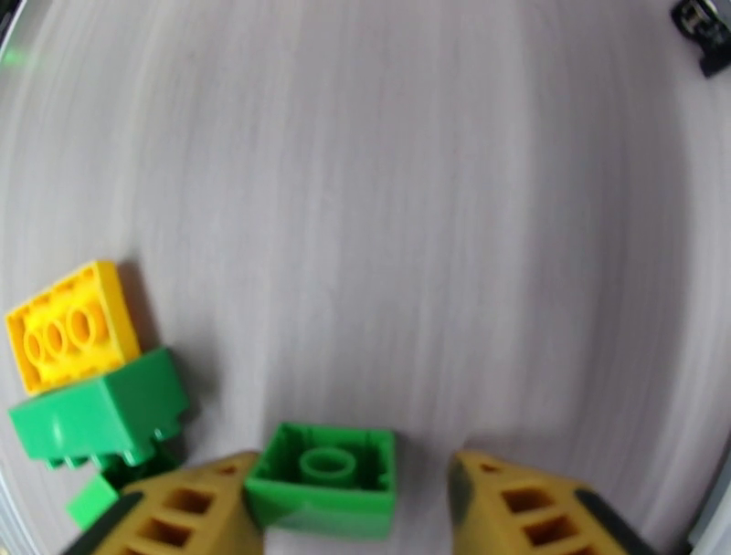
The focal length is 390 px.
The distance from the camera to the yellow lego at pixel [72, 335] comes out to 9.0 cm.
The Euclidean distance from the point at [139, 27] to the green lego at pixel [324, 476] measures 15.3 cm.
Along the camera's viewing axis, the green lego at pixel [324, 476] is 7.6 cm out.
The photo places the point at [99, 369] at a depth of 9.2 cm.
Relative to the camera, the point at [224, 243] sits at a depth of 9.8 cm.
